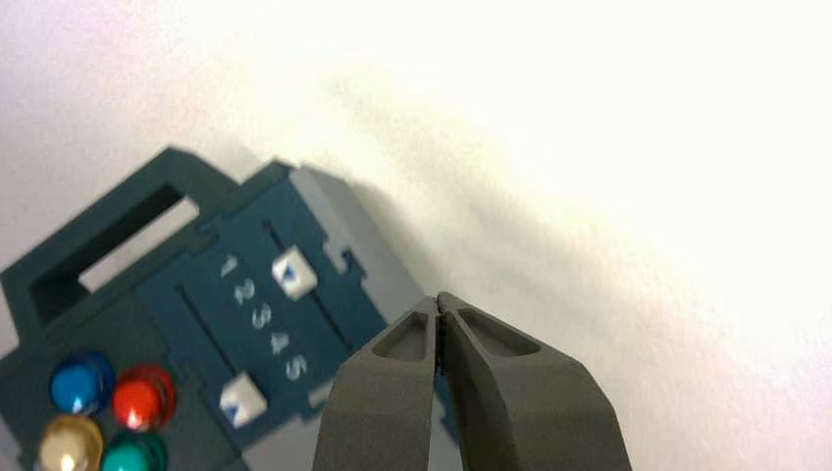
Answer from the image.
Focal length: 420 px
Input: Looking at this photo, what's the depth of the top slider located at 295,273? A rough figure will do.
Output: Approximately 20 centimetres.
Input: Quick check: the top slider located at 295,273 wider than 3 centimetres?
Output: No.
